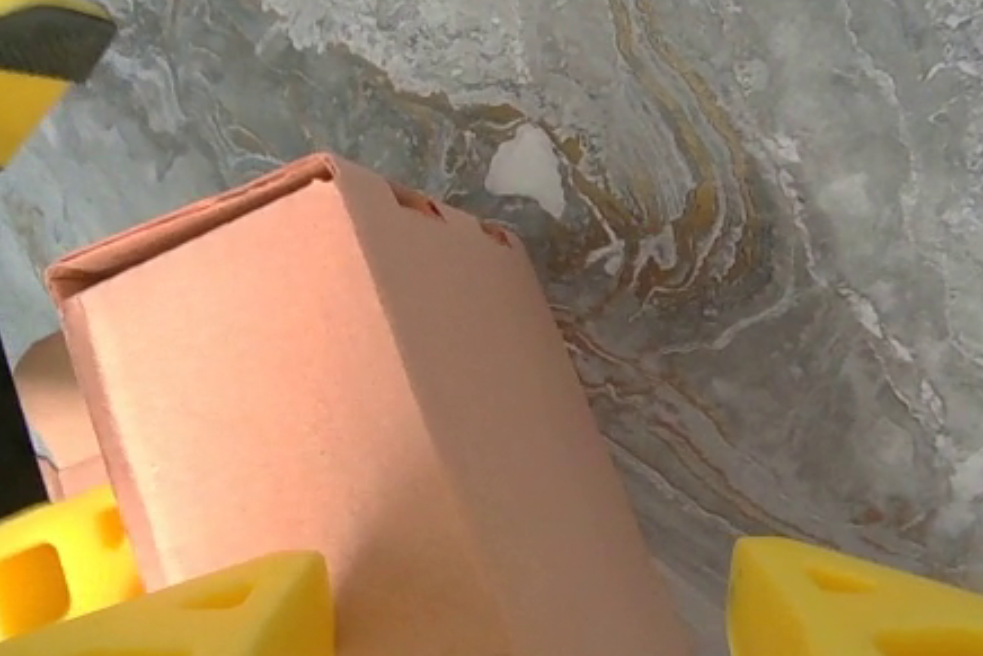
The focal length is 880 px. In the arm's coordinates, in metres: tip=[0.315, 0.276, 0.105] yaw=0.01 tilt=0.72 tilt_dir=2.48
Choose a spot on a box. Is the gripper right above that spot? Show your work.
Box: pixel (382, 429)
Going straight down, the gripper lands at: (792, 424)
Error right in the image ≈ -0.016 m
Error up in the image ≈ 0.016 m
Image right, in the arm's axes = (cos(yaw), sin(yaw)) = (cos(0.01), sin(0.01)) = (1.000, 0.010)
Image up, in the arm's axes = (-sin(yaw), cos(yaw)) = (-0.010, 1.000)
Move = error right × image right + error up × image up = -0.016 × (1.000, 0.010) + 0.016 × (-0.010, 1.000) = (-0.016, 0.016) m
New position = tip + move = (0.315, 0.276) + (-0.016, 0.016) = (0.299, 0.292) m
Distance to move = √((-0.016)² + 0.016²) = 0.023 m
Lined up (within 0.02 m)? 0.023 ≥ 0.02, so no
